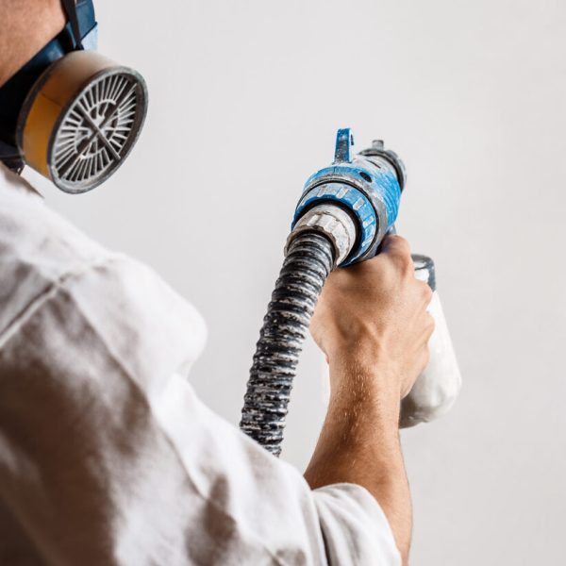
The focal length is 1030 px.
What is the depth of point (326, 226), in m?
0.94
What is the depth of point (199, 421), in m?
0.66
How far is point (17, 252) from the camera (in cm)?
62.5
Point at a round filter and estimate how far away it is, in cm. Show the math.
Location: (82, 121)
Edge pixels: (50, 177), (114, 64)
Size in pixels = sqrt((114 - 50)**2 + (177 - 64)**2) = 130 px
True size ~ 9.6 cm
Distance = focal length * true size / size in pixels = 1030 * 9.6 / 130 = 76.1 cm
